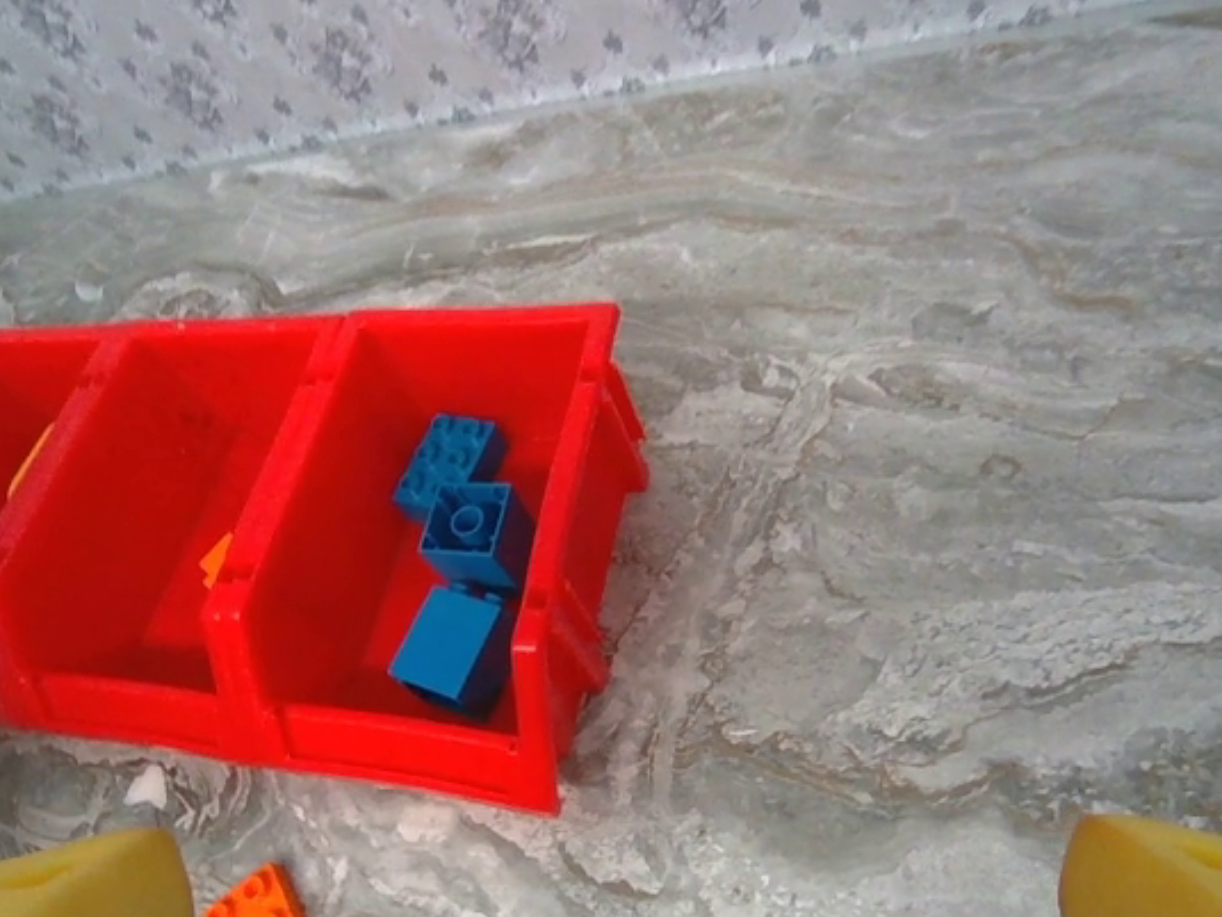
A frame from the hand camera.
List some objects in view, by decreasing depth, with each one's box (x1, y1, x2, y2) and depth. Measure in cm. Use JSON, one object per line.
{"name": "blue toy brick", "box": [394, 415, 506, 522], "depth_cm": 39.4}
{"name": "blue toy brick", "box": [419, 481, 533, 593], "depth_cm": 34.5}
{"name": "blue toy brick", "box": [390, 589, 515, 719], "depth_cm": 33.0}

